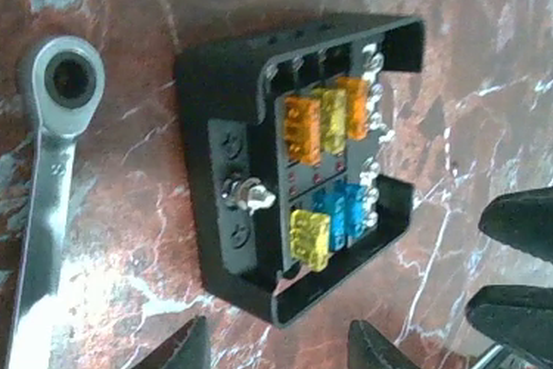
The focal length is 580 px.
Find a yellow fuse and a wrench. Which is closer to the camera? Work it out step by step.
Yellow fuse: pixel (310, 225), depth ≈ 18.1 cm
Wrench: pixel (64, 70), depth ≈ 13.3 cm
Depths: 13.3 < 18.1
Closer: wrench
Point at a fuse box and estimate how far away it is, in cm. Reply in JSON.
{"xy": [283, 124], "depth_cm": 16.7}
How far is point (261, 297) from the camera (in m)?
0.183
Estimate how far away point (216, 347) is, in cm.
21.5
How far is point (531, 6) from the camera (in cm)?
35.9
